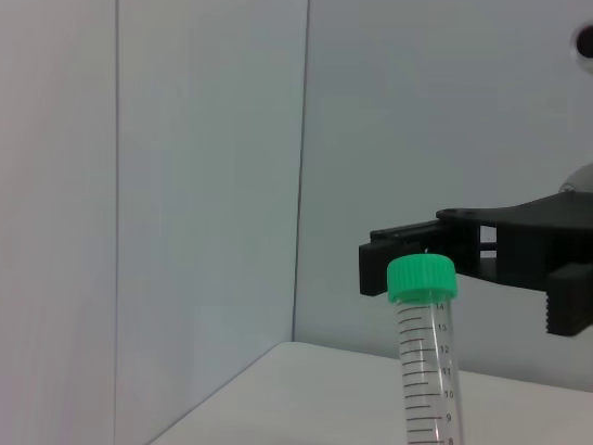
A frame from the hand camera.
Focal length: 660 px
| distance from camera to the spot at pixel column 297, row 261 | 89 centimetres. |
| the spot at pixel column 518, row 67-the spot at pixel column 56, row 93 closer to camera | The spot at pixel column 56, row 93. |
| camera depth of the spot at pixel column 82, row 220 | 47 centimetres. |
| the spot at pixel column 211, row 424 observed depth | 63 centimetres. |
| the spot at pixel column 97, row 192 vs the spot at pixel column 311, row 332 nearer | The spot at pixel column 97, row 192. |
| Distance (the spot at pixel column 97, row 192, the spot at pixel column 311, row 332) | 48 centimetres. |
| the spot at pixel column 518, row 67 / the spot at pixel column 297, row 261 distance | 36 centimetres. |
